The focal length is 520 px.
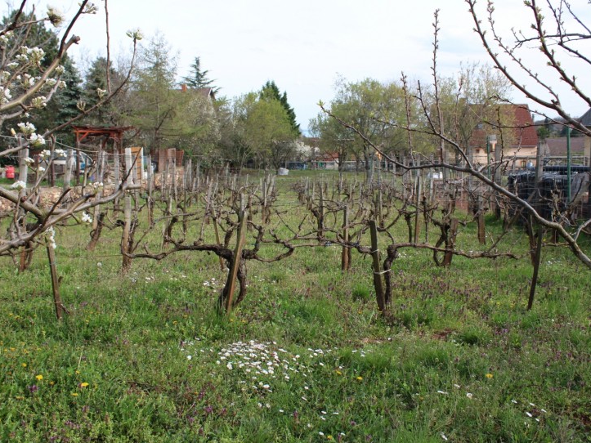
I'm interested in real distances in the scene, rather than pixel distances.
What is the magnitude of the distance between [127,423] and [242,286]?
227 centimetres

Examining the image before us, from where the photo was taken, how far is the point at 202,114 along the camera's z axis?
125 ft

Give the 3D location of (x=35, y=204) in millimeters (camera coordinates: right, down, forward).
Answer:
(-1367, -88, 2733)

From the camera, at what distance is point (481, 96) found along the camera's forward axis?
29683 millimetres

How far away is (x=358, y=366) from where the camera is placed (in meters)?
4.12

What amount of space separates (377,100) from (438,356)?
3661cm

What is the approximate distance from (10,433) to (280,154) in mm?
46043

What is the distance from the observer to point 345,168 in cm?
4656

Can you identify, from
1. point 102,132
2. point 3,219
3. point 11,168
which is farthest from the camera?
point 11,168

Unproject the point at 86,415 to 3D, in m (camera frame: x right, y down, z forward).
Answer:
(-1.28, 1.19, 3.19)

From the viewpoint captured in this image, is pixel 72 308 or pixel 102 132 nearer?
pixel 72 308

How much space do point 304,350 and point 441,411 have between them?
4.39 ft

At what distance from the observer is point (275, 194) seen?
17.6m

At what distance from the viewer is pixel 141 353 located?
162 inches

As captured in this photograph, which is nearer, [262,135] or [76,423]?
[76,423]

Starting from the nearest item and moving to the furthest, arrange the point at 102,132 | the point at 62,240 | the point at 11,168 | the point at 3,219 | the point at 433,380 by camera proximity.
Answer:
1. the point at 433,380
2. the point at 62,240
3. the point at 3,219
4. the point at 102,132
5. the point at 11,168

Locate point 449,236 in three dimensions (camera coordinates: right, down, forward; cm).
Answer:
(263, 26, 894)

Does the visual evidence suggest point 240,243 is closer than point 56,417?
No

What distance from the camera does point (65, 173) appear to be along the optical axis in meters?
7.75

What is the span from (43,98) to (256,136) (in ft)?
135

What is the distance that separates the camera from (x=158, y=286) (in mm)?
6069

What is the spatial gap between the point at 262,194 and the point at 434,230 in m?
6.35

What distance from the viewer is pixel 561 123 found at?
2484 mm
